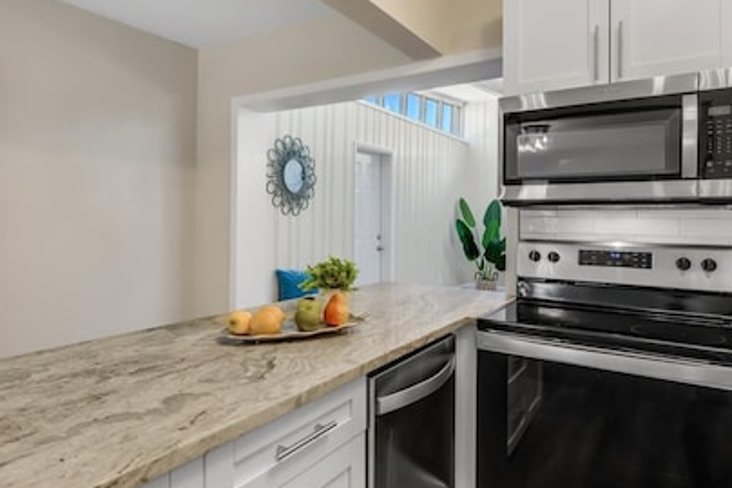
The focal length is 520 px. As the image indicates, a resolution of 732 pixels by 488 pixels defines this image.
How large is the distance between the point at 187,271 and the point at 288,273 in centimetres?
76

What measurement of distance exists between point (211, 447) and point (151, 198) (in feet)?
9.28

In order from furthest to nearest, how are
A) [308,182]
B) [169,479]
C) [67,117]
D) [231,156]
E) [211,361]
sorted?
[308,182] → [231,156] → [67,117] → [211,361] → [169,479]

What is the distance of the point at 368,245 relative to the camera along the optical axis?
225 inches

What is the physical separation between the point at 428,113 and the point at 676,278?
16.0 ft

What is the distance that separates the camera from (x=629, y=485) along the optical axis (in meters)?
1.74

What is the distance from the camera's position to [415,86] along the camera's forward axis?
3001 millimetres

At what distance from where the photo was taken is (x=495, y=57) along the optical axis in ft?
8.29

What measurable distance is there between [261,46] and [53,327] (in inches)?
85.2

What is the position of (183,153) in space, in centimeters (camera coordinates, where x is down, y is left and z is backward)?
(-65, 131, -358)

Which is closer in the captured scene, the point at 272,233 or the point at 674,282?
the point at 674,282

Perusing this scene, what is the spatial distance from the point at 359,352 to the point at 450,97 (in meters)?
6.42

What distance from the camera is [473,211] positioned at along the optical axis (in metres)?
8.04

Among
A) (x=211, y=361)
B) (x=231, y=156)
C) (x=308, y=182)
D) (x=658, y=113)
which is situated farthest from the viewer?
(x=308, y=182)

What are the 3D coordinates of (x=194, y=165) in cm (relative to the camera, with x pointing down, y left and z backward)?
(-57, 126, -368)

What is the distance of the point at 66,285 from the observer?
9.37 ft

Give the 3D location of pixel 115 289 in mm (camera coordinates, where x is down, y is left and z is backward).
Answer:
(284, 1590, -3157)

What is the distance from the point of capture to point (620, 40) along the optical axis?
199 cm

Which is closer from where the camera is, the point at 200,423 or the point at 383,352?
the point at 200,423

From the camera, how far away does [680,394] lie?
166 centimetres

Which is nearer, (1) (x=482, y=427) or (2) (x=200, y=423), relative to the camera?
(2) (x=200, y=423)

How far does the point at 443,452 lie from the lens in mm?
1906

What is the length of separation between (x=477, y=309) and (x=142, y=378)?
1.39m
